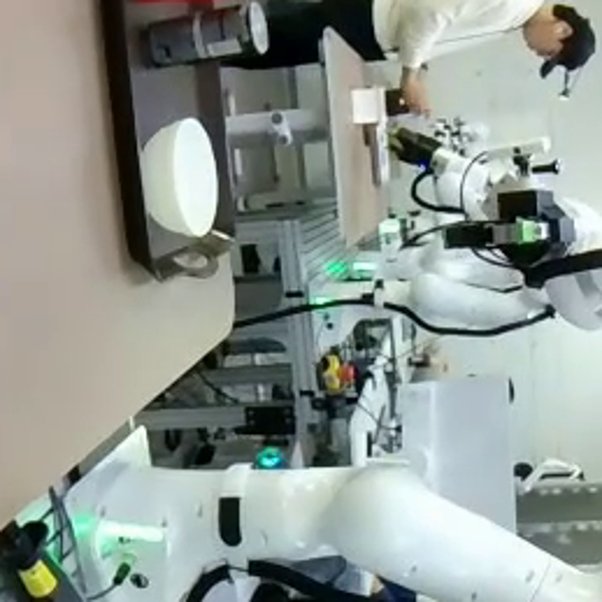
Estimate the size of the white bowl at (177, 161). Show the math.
Real size ≈ 10.7 cm
Edges: (180, 122), (180, 233)
Size in the image = 233 − 122 = 111 px
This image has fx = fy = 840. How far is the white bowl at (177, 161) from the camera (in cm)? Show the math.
Depth = focal length × real size / size in the image = 840 × 10.7 / 111 = 81.0 cm
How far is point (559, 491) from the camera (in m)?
5.049
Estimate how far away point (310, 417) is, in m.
2.761
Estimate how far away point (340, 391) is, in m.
2.717
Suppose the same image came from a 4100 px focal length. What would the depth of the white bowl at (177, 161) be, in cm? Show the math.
Depth = focal length × real size / size in the image = 4100 × 10.7 / 111 = 395.2 cm
